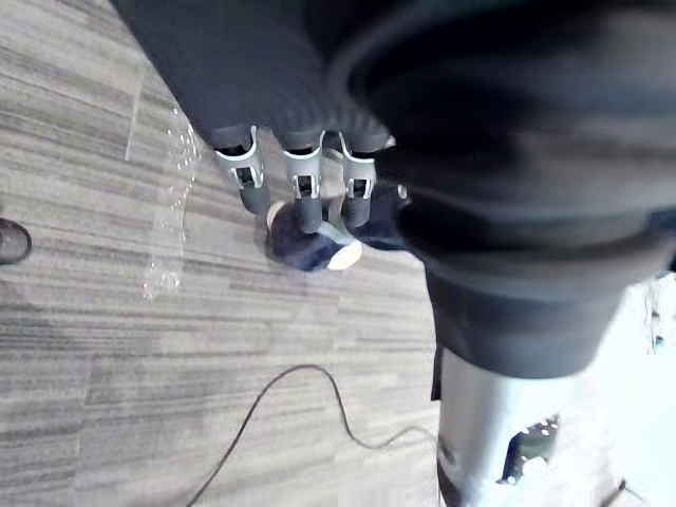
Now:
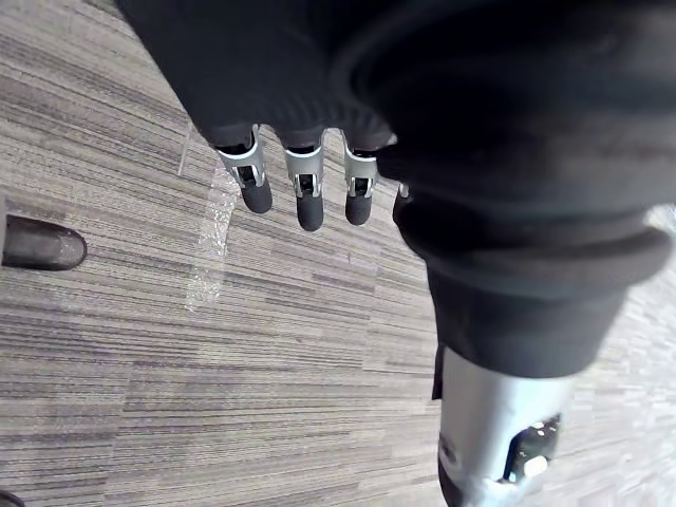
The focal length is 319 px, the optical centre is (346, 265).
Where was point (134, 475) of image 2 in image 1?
[104, 466]
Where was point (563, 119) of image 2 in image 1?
on the gripper
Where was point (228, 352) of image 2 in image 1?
[193, 339]
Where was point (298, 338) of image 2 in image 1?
[266, 322]
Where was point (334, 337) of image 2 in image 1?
[303, 318]
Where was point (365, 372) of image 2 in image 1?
[337, 350]
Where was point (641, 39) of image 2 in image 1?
on the gripper
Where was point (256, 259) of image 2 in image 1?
[217, 244]
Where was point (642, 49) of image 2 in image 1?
on the gripper
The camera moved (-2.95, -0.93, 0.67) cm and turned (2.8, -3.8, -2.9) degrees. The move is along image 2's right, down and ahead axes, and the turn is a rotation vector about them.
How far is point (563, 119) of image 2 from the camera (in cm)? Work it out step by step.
Same point in image 1: it moves with the camera, so can't triangulate
Estimated depth: about 4.9 cm
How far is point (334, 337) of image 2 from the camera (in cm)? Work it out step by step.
Same point in image 1: (303, 318)
Lens distortion: small
With the camera's turn undone = (303, 318) rotated by (-2.8, 3.8, 2.9) degrees = (321, 332)
Shift in x = 321 - 334 = -13 px
Pixels from centre = 321 - 346 = -25 px
Depth = (focal length * move right - pixels from centre * move ahead) / shift = (319 * (-2.95) - (-25) * 0.67) / (-13) = (-941.05 - (-16.75)) / (-13) = -924.3 / (-13) = 71.1 cm
